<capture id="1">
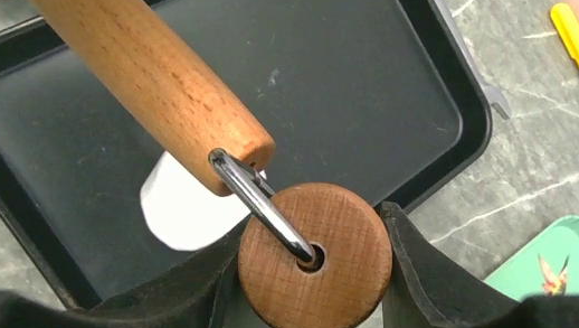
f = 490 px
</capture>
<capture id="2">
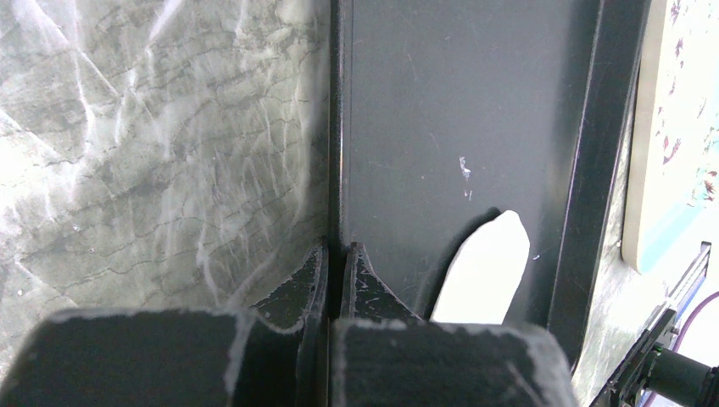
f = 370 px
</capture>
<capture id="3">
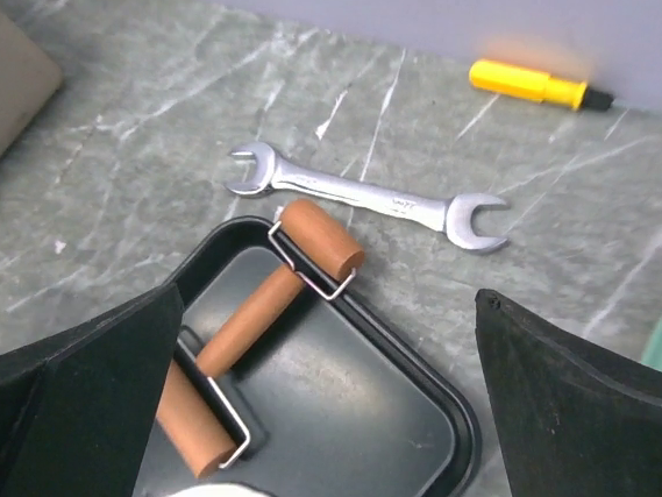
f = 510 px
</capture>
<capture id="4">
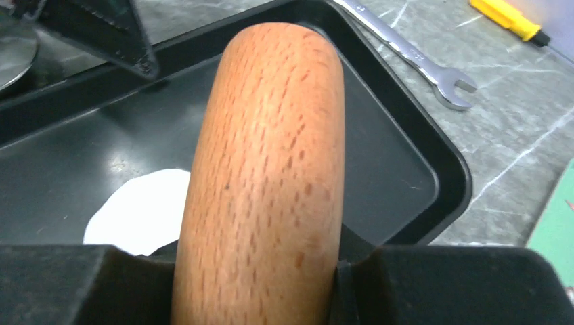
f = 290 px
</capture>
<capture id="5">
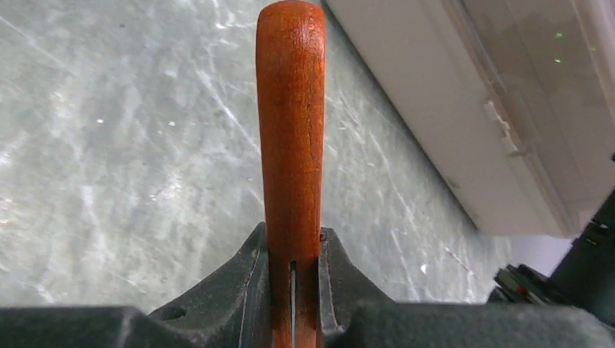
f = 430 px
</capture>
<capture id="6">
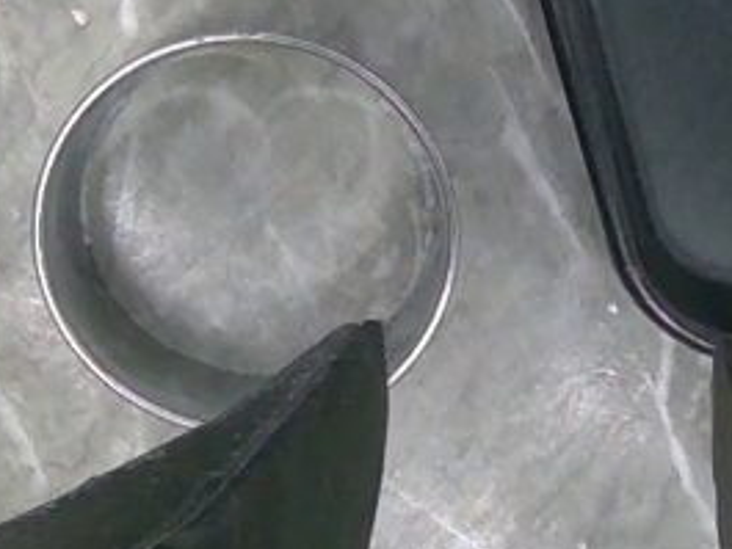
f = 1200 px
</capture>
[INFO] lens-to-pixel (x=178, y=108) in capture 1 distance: 5 inches
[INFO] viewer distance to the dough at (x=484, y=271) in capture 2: 9 inches
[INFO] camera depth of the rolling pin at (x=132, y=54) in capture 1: 5 inches
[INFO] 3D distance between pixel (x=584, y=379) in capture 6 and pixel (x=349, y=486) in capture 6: 7 inches
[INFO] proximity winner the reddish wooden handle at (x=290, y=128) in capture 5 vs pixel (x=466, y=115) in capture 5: the reddish wooden handle at (x=290, y=128) in capture 5
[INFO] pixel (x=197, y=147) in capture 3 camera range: 17 inches
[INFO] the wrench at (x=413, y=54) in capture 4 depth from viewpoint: 12 inches
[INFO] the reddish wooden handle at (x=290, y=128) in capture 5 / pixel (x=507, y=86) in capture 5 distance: 15 inches
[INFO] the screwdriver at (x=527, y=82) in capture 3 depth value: 14 inches
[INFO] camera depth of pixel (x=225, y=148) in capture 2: 5 inches
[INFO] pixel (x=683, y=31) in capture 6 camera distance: 11 inches
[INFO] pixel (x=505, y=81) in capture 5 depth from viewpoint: 16 inches
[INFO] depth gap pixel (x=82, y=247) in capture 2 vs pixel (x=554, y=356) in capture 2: 3 inches
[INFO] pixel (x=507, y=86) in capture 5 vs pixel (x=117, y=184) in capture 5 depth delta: 7 inches
